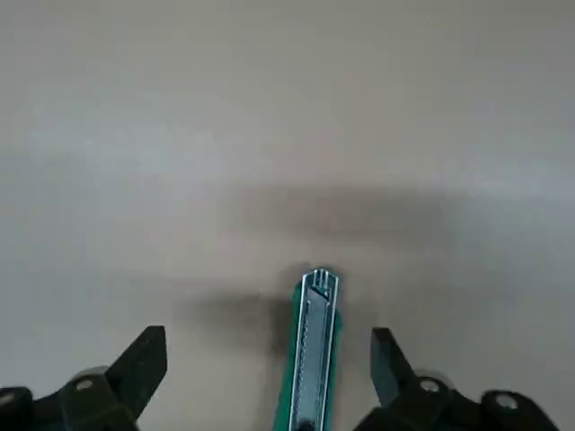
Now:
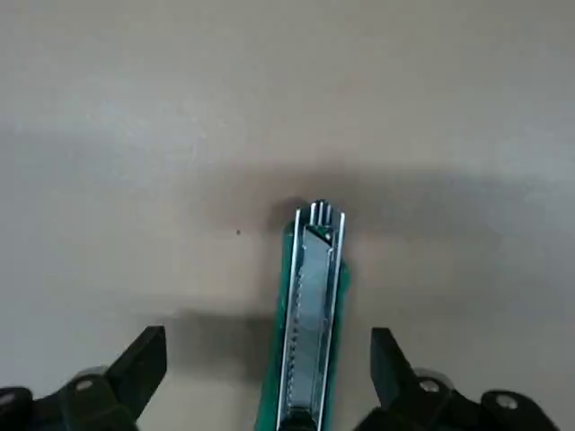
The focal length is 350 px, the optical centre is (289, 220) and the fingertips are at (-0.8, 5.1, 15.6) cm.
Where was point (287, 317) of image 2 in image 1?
[296, 354]
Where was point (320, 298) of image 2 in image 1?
[320, 339]
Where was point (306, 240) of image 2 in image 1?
[310, 296]
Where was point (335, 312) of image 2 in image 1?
[331, 351]
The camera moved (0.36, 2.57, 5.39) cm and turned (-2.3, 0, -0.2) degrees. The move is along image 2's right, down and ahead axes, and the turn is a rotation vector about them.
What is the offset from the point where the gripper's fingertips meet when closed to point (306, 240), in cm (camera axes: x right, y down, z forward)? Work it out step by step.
Match in image 1: (310, 296)
Lens distortion: small
Without the rotation = (310, 296) rotated by (2.3, 0, 0.2) degrees = (310, 281)
Disparity in y = 281 − 240 = 41 px
Pixels from centre = 281 − 220 = 61 px
Depth = (focal length × move down − pixels from centre × move ahead) ÷ disparity = (350 × 2.57 − 61 × 5.39) ÷ 41 = (899.5 − 328.79) ÷ 41 = 570.71 ÷ 41 = 13.9 cm
Right of the camera = (x − centre x) × depth ÷ focal length = (306 − 289) × 13.9 ÷ 350 = 0.7 cm
Down from the camera = (y − centre y) × depth ÷ focal length = (240 − 220) × 13.9 ÷ 350 = 0.8 cm
Offset = (right, down, depth) − fingertips = (0.7, 0.8, 13.9) − (-0.8, 5.1, 15.6) = (1.5, -4.3, -1.7) cm
Between the fingers? no
